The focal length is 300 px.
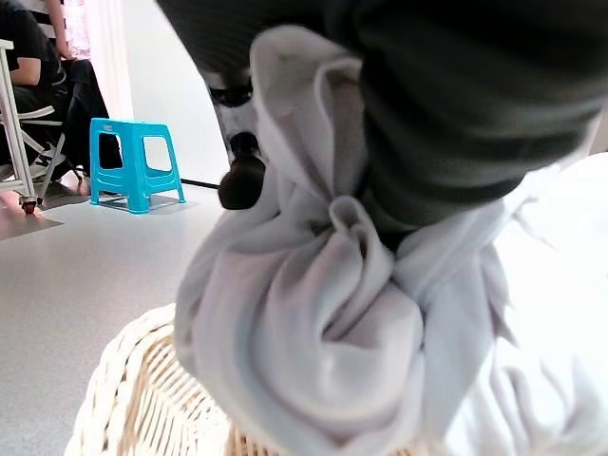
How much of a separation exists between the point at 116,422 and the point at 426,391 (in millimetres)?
121

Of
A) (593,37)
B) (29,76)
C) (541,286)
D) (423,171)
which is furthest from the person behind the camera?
(29,76)

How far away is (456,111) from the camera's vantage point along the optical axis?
0.05 m

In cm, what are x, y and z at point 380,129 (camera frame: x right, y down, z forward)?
(1.5, -2.5, 6.4)

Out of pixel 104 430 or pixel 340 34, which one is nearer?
pixel 340 34

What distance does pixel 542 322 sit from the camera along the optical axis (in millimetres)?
89

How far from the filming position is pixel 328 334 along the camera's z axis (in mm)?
78

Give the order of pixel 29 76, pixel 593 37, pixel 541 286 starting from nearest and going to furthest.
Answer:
1. pixel 593 37
2. pixel 541 286
3. pixel 29 76

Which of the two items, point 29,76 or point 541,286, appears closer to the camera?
point 541,286

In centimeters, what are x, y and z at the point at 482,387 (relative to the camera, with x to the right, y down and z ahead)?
(4.7, 3.9, 8.2)

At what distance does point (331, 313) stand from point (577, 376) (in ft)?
0.25

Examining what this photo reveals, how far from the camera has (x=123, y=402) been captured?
12.7 cm

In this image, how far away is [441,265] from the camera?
0.09 meters

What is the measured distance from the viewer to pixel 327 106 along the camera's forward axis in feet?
0.23

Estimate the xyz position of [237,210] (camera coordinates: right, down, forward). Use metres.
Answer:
(-0.025, -0.012, 0.099)

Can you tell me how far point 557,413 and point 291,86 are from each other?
0.375ft

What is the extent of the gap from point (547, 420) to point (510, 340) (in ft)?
0.08

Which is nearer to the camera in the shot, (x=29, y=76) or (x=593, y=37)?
(x=593, y=37)

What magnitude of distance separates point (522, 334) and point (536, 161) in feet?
0.17

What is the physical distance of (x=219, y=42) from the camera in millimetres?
71

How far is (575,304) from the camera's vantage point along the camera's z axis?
97mm

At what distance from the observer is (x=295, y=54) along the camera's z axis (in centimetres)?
6.7

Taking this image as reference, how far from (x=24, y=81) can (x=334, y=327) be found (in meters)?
1.91
